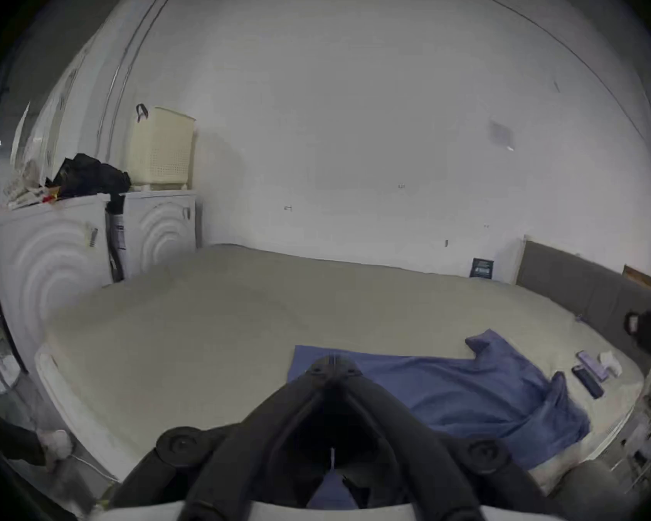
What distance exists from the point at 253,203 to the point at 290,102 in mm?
671

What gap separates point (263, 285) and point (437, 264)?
102.8 centimetres

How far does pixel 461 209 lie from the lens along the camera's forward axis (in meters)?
1.137

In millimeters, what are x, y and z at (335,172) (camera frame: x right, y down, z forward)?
(55, -501, 1179)

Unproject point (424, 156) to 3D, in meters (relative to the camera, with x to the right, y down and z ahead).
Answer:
(0.563, -0.608, 1.093)

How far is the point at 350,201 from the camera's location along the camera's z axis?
1.209 m

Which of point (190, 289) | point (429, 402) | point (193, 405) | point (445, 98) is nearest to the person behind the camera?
point (193, 405)

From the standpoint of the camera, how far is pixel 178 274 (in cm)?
74.7

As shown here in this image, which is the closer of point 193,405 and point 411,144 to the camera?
point 193,405

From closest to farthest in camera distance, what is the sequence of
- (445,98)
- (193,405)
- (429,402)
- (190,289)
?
(193,405) → (429,402) → (190,289) → (445,98)

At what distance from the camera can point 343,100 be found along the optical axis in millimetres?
1060

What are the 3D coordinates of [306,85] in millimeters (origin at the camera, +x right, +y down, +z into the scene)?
(-128, -1057, 1053)

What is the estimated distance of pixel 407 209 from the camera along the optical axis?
3.877 feet

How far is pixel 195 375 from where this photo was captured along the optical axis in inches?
12.65

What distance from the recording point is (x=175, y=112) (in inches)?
35.81

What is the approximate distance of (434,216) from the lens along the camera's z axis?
1171mm

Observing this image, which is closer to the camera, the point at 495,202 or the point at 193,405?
the point at 193,405

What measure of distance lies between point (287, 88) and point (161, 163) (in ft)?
2.832

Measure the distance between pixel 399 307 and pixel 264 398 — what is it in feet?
1.722

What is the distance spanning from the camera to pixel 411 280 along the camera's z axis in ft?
3.326

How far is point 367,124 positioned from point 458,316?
1.088 m

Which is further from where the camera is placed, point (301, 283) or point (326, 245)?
point (326, 245)

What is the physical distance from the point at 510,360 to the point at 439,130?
48.91 inches
